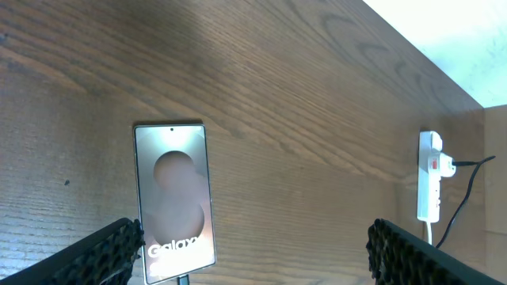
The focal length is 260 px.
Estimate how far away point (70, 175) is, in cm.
23.6
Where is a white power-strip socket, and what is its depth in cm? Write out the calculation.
Pixel: (437, 167)
Opposite edges: (435, 222), (437, 133)
Span in pixels = √((437 - 435)² + (222 - 133)²) = 89 px
Actual span ≈ 20.3 cm
Distance from the camera = focal length × actual span / span in pixels = 260 × 20.3 / 89 = 59.3 cm
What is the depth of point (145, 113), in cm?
27.6
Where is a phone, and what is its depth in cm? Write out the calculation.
Pixel: (169, 145)
Opposite edges: (138, 205), (211, 199)
Span in pixels = √((211 - 138)² + (205 - 199)²) = 73 px
Actual span ≈ 7.7 cm
Distance from the camera = focal length × actual span / span in pixels = 260 × 7.7 / 73 = 27.4 cm
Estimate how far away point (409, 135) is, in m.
0.588
